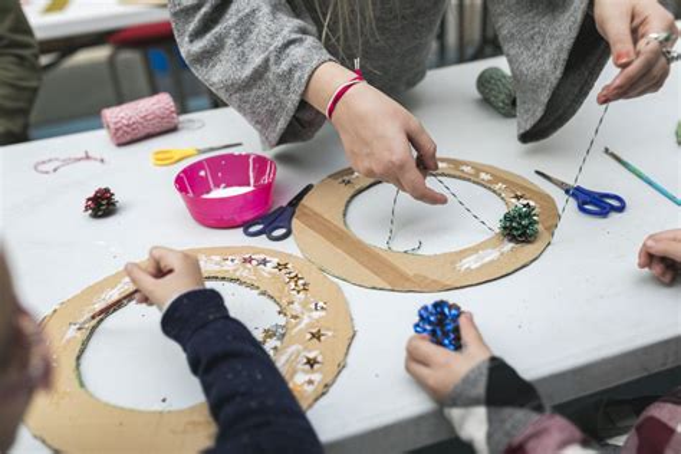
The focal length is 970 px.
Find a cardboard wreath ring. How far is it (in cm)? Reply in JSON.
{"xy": [417, 267], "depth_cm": 104.3}
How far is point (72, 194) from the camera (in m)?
1.223
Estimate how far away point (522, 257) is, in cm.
104.4
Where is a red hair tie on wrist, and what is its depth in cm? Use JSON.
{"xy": [344, 91], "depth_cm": 108.8}
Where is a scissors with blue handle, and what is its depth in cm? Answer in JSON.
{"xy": [589, 198], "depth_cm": 111.8}
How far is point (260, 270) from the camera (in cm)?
105.6
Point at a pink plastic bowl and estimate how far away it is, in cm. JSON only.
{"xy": [224, 178], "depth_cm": 120.7}
